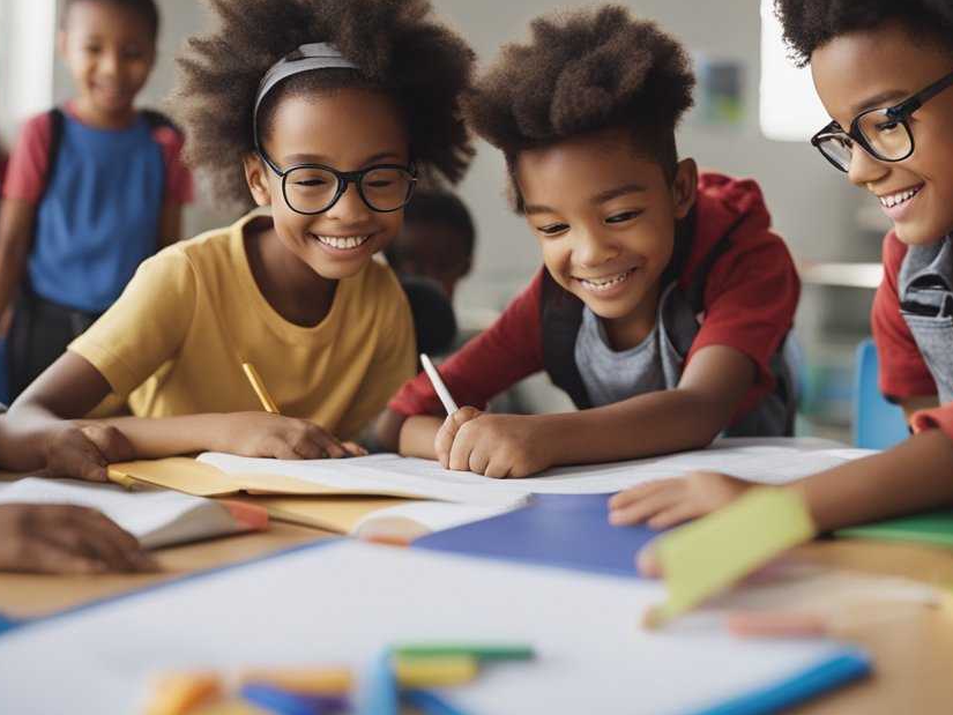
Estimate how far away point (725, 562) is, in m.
0.571
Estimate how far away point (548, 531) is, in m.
0.726
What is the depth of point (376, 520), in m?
0.811
